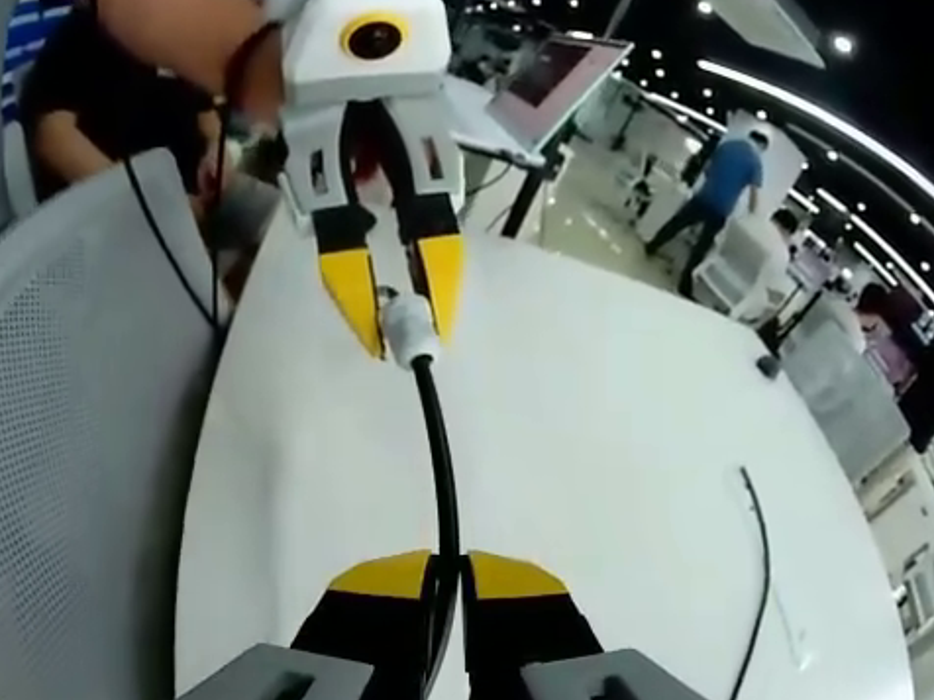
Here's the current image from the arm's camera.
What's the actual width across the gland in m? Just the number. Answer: 0.019
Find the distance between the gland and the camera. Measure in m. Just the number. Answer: 0.159
